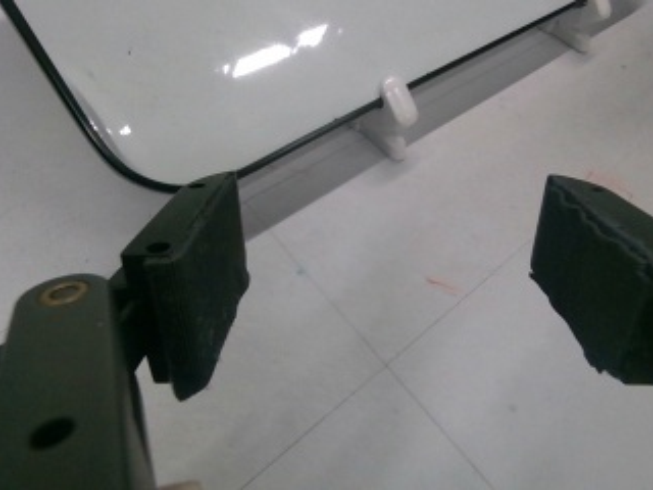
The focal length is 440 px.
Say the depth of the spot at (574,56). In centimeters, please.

27.4 centimeters

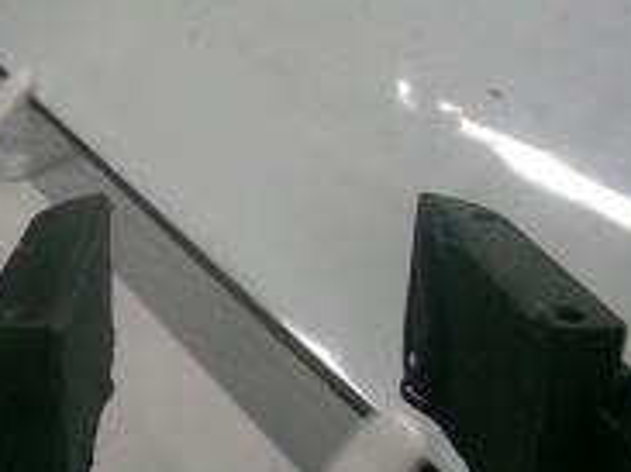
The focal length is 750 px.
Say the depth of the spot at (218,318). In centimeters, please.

21.2 centimeters

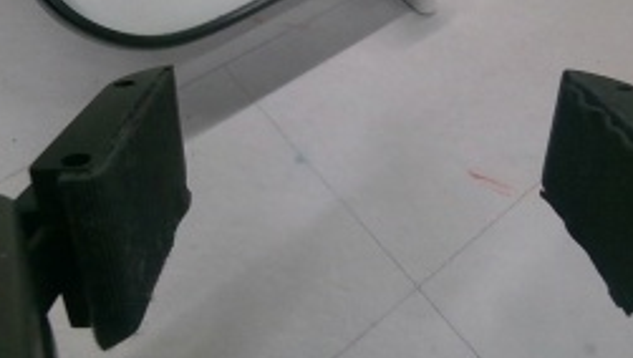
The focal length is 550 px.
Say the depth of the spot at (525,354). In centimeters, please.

14.1 centimeters

